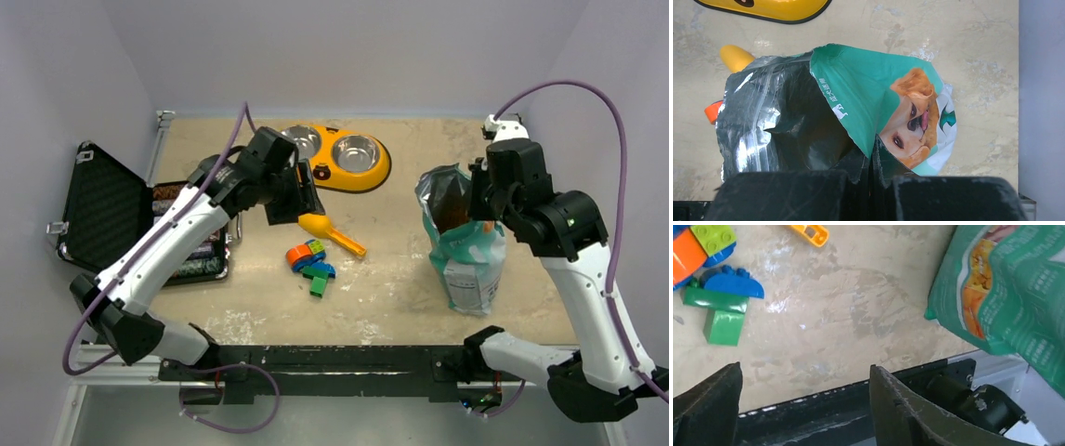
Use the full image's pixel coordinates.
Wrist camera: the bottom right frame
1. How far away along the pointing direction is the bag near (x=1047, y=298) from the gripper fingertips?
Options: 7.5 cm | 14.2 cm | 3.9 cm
14.2 cm
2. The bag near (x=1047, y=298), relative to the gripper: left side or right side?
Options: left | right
right
